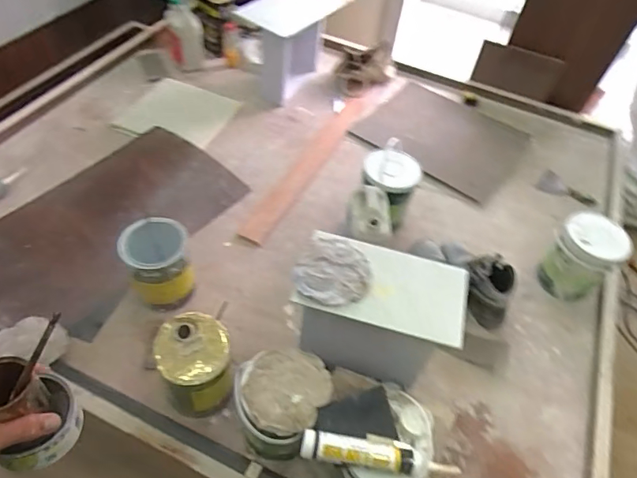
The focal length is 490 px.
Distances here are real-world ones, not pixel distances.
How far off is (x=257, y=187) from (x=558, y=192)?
1.100 meters

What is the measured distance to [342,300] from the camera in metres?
0.987

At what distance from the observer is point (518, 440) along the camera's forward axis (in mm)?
1193

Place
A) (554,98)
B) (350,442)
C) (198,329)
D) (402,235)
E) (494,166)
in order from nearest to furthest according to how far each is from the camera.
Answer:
(350,442)
(198,329)
(402,235)
(494,166)
(554,98)

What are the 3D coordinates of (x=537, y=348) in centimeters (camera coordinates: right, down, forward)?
(62.0, 30.9, 138.0)

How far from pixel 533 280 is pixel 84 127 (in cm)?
164.3

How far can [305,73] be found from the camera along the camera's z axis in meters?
2.082

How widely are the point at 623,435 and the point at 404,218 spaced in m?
1.049

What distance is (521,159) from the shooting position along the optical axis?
1899 mm

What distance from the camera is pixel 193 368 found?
1018 millimetres

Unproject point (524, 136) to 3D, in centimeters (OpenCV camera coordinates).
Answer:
(82.8, -41.4, 196.4)

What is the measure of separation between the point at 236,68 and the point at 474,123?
104.0cm

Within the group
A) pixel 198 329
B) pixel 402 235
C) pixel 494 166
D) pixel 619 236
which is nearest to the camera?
pixel 198 329

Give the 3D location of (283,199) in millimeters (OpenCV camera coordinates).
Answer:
(-116, -130, 1629)

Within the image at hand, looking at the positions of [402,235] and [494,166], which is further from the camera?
[494,166]

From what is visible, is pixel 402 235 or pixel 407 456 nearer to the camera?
pixel 407 456

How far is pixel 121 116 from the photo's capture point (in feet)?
6.033

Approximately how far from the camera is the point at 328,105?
2.076 m

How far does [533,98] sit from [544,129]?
0.636 ft

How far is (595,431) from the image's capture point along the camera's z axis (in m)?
1.197

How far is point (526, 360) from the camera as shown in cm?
135.2

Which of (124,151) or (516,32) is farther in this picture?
(516,32)

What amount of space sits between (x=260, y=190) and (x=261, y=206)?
0.444ft
